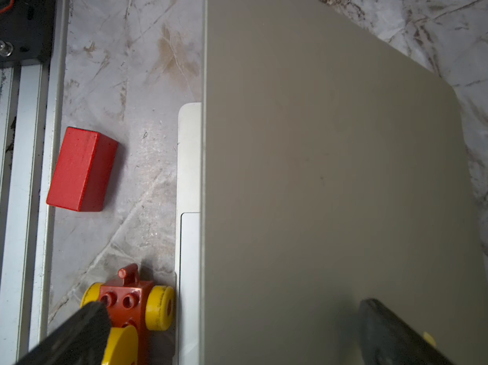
How much up-down offset separates the laptop lid near 331,175 from the TCP's approach line in the tool frame?
up by 37 millimetres
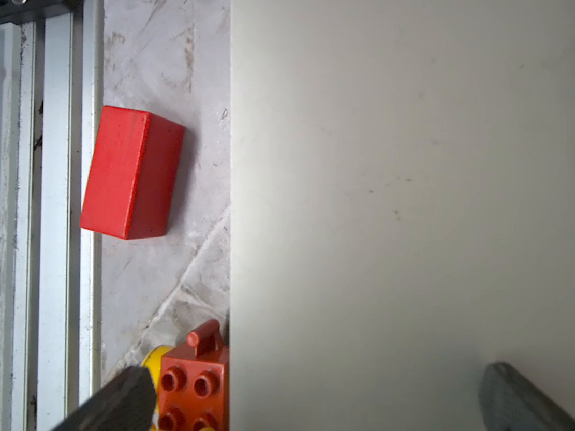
How much up-down offset separates the laptop lid near 501,170 from the TCP's approach line in the tool frame?
up by 44 millimetres
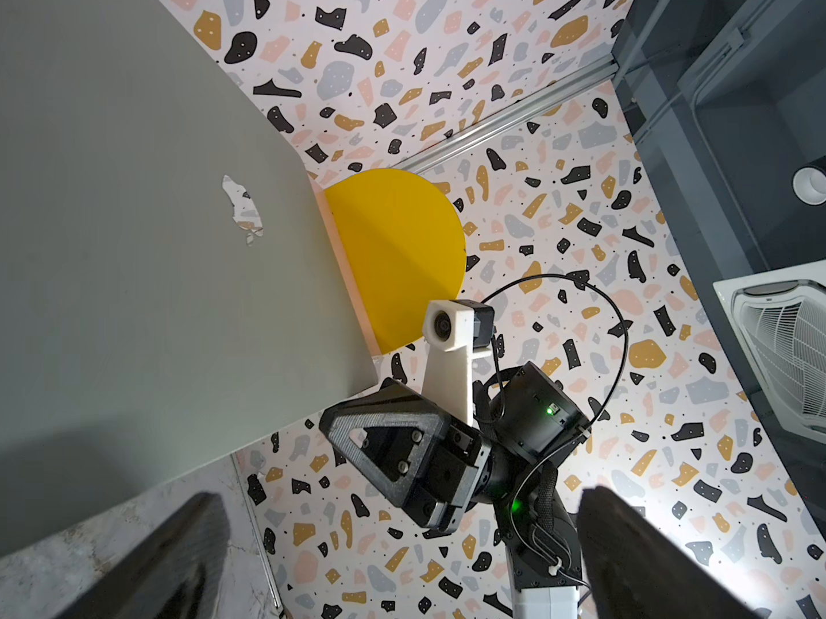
How much up-down offset separates the laptop lid near 68,200 from the TCP's approach line in the tool frame?
up by 62 millimetres
